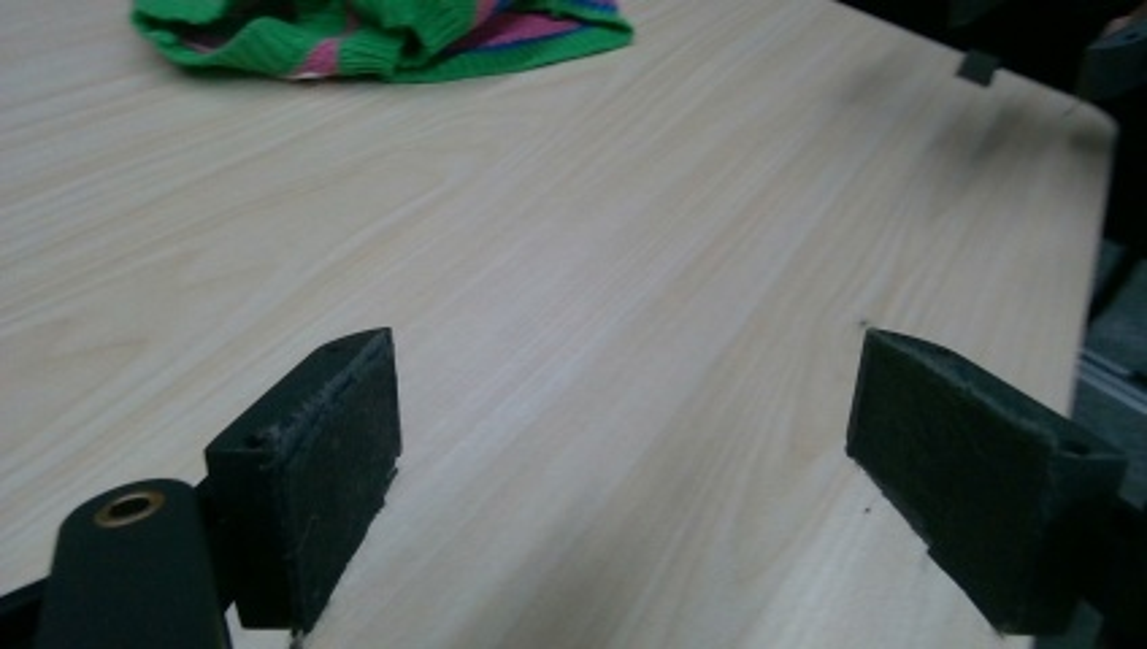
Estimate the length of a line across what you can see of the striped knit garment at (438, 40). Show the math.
True size ~ 22.4 cm
Endpoints: (150, 40), (631, 40)
Apparent size = 631 - 150 = 481 px
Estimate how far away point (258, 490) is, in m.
0.064
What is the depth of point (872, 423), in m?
0.089
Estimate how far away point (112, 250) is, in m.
0.186
